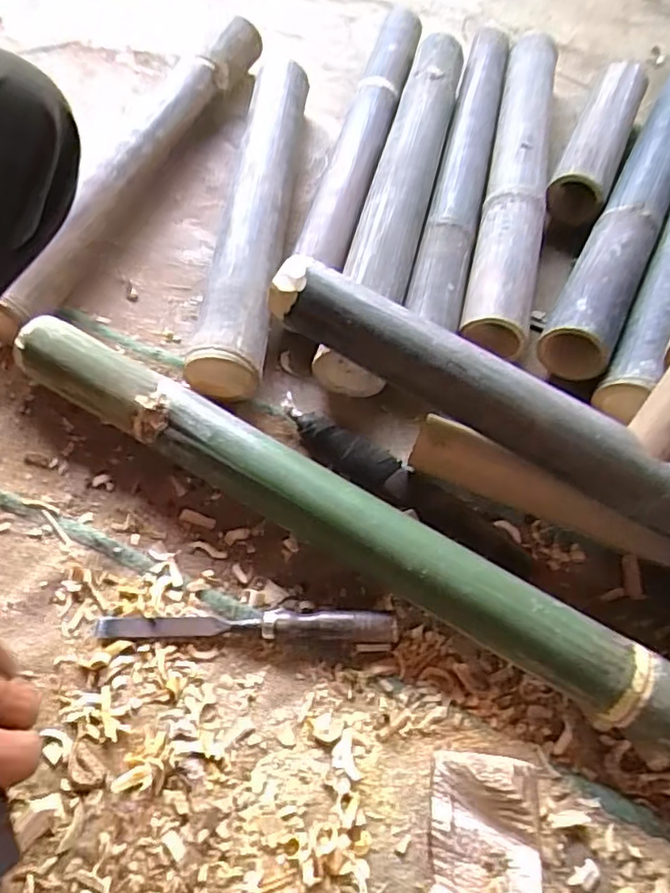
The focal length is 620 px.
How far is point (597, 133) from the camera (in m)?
0.812
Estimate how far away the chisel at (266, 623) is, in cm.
51.1
